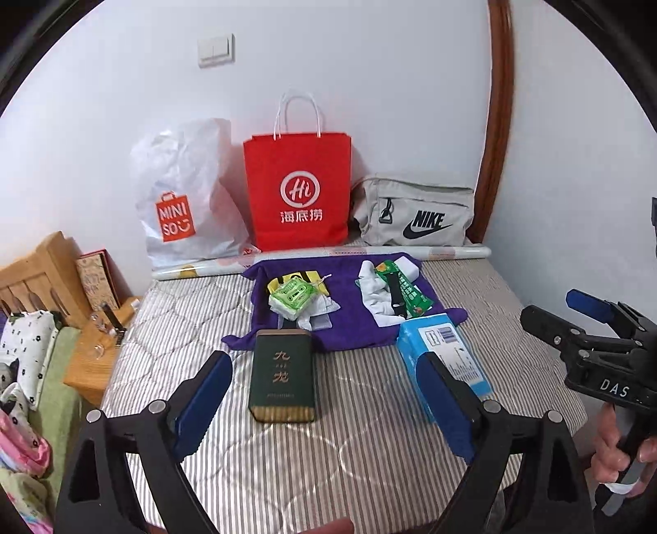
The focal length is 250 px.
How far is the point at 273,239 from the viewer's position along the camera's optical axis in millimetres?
591

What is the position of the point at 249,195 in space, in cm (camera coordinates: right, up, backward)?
(-16.5, 19.8, -51.3)

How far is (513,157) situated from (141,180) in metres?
0.99

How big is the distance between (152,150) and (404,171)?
643mm

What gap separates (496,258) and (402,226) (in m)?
0.42

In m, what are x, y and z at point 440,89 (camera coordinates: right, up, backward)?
(0.324, 0.546, -0.487)

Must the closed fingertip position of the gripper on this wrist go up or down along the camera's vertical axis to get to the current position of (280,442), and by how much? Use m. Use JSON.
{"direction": "down", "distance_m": 0.170}

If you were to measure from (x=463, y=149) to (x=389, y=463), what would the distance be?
2.682ft

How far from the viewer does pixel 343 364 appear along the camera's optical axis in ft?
1.25

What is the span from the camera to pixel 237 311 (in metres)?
0.46

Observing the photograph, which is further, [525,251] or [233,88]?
[525,251]

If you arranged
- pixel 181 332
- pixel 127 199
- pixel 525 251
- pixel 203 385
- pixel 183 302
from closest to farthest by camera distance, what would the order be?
1. pixel 203 385
2. pixel 181 332
3. pixel 183 302
4. pixel 127 199
5. pixel 525 251

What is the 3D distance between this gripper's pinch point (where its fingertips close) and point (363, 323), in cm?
31.1

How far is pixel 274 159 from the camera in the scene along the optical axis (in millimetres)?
468

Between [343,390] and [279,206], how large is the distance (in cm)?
40.4

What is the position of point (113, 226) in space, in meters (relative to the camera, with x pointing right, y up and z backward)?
(-0.650, 0.182, -0.561)

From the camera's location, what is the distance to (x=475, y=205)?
724 mm

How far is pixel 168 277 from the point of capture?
508 millimetres

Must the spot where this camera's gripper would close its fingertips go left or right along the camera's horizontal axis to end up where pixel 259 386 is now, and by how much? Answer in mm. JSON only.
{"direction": "left", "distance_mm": 78}

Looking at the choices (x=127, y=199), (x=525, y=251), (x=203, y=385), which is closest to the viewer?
(x=203, y=385)

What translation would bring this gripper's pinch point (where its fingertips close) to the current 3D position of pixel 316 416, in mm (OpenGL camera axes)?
(-11, -144, -182)

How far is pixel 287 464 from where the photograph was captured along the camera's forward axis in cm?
25.7

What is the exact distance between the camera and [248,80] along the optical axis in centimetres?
42.6

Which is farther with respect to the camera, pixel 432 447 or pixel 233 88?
pixel 233 88

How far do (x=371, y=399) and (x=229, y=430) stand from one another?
0.671ft

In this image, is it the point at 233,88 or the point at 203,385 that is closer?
the point at 203,385

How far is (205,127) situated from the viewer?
39.1cm
